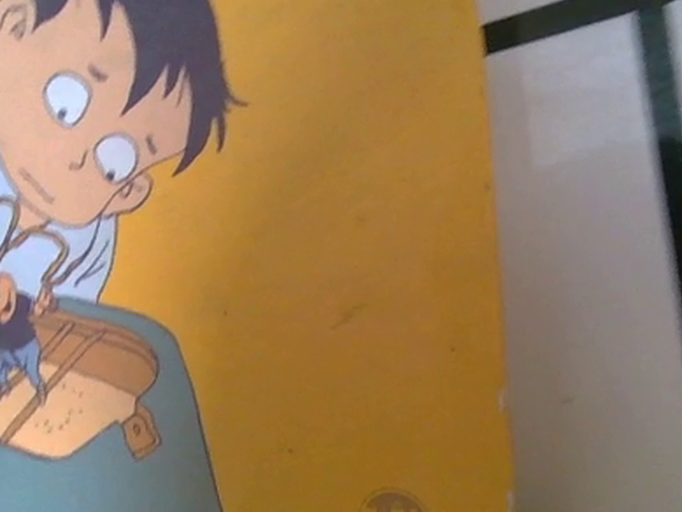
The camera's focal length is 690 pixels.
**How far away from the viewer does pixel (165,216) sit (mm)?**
94 millimetres.

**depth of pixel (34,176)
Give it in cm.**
10.2 centimetres.

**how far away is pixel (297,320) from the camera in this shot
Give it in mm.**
87 millimetres.

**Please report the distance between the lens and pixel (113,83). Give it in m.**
0.097 metres.

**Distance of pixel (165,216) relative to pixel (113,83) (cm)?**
2.0 centimetres.

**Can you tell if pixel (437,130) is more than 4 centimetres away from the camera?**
Yes.

